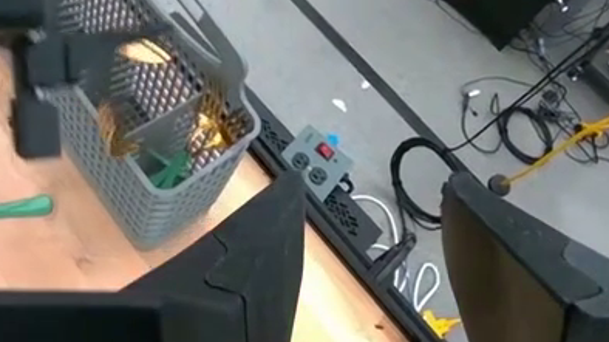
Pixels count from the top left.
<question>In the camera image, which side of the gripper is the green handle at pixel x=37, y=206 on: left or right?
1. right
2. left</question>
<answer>2.</answer>
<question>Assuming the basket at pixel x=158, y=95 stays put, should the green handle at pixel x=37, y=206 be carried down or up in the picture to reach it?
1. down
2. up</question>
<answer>2.</answer>
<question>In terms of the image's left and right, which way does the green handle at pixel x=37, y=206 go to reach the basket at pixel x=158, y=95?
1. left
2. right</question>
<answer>2.</answer>
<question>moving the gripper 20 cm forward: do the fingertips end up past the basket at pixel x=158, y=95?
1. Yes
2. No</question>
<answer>2.</answer>
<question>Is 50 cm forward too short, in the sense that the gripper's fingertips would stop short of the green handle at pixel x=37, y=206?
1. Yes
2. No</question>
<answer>2.</answer>
